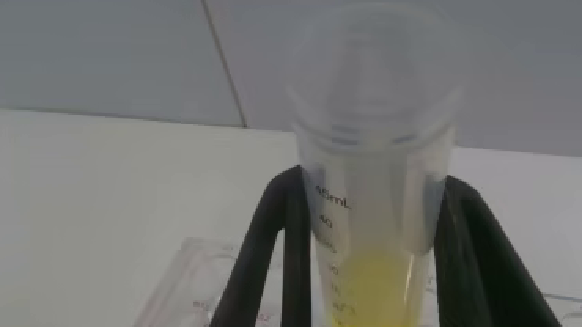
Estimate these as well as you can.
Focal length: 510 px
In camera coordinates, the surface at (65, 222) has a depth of 43.5 centimeters.
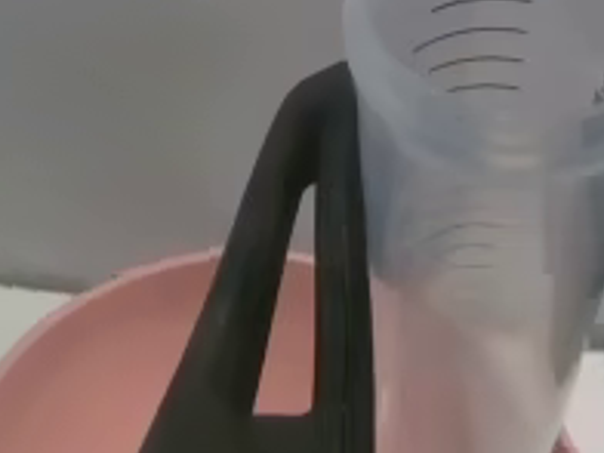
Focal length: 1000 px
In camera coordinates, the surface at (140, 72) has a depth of 26.8 centimeters.
